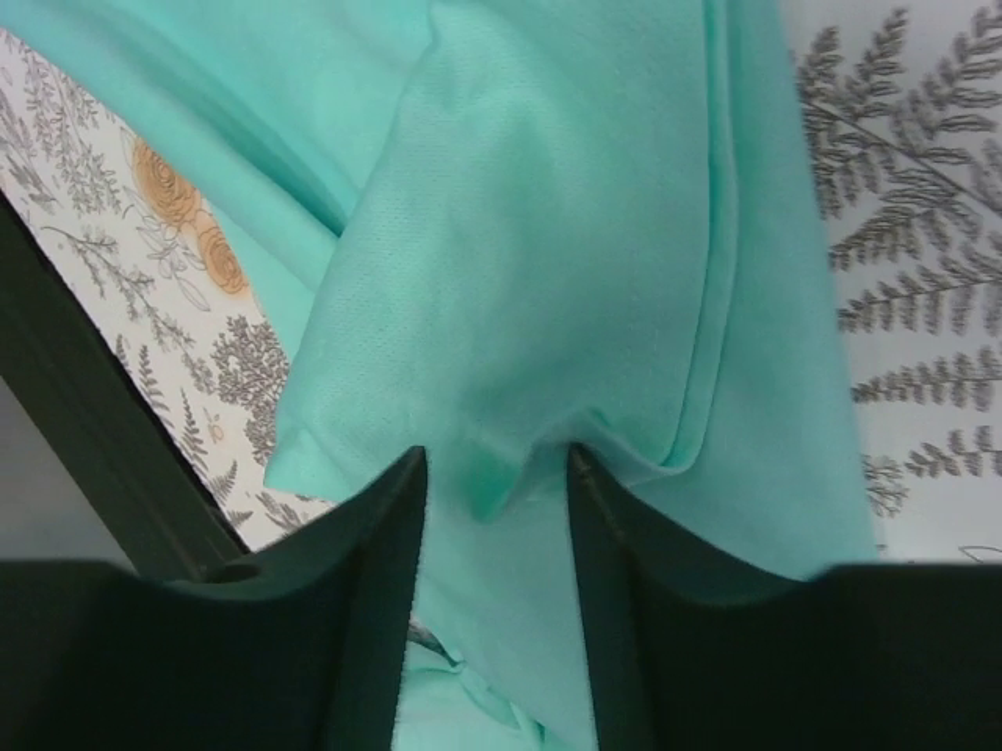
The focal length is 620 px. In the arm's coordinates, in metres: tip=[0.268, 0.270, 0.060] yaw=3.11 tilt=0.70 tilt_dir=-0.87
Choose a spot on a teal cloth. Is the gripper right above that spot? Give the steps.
Teal cloth: at (523, 226)
Where the gripper would land: (522, 438)
Error right in the picture ≈ -0.007 m
Error up in the picture ≈ 0.053 m
Picture right, in the arm's axes = (cos(yaw), sin(yaw)) = (cos(3.11), sin(3.11)) = (-1.000, 0.032)
Picture up, in the arm's axes = (-sin(yaw), cos(yaw)) = (-0.032, -1.000)
Move = error right · picture right + error up · picture up = -0.007 · (-1.000, 0.032) + 0.053 · (-0.032, -1.000) = (0.005, -0.053) m
New position = tip + move = (0.268, 0.270) + (0.005, -0.053) = (0.273, 0.217) m
Length of the move = √(0.005² + (-0.053)²) = 0.053 m
Lined up (within 0.02 m)? 0.053 ≥ 0.02, so no
